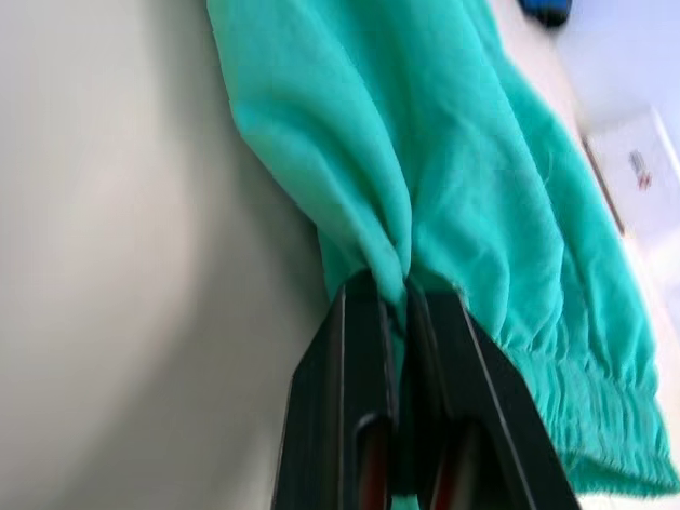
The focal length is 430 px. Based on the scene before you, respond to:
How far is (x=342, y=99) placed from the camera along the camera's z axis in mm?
94

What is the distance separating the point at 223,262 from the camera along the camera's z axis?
0.096 m

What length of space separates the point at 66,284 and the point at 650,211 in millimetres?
550

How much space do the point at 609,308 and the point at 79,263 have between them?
14.8 cm

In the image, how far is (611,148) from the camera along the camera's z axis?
18.71 inches

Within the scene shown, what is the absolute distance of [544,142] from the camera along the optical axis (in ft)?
0.514

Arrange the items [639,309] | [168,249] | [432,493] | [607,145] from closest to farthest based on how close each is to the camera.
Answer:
1. [432,493]
2. [168,249]
3. [639,309]
4. [607,145]

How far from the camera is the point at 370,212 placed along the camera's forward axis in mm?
90

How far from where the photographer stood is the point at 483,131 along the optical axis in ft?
0.365

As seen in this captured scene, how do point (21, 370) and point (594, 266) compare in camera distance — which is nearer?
point (21, 370)

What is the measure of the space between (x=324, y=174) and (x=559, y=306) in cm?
8.0

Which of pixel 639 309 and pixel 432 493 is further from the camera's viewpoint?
pixel 639 309

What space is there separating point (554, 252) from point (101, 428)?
116 millimetres

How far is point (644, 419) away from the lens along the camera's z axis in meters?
0.122

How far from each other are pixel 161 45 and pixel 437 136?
0.072 m

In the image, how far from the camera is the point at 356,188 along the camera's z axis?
0.092 meters

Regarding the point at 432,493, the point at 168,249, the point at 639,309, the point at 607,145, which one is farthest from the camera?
the point at 607,145

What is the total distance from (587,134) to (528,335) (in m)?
0.477

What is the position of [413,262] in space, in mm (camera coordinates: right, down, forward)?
(17, 2, 97)

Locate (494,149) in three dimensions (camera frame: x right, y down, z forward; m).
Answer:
(0.041, -0.028, 0.113)

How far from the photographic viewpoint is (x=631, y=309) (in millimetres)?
137

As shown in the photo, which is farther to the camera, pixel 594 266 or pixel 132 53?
pixel 594 266

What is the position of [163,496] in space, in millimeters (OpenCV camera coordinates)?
(-30, 42, 73)
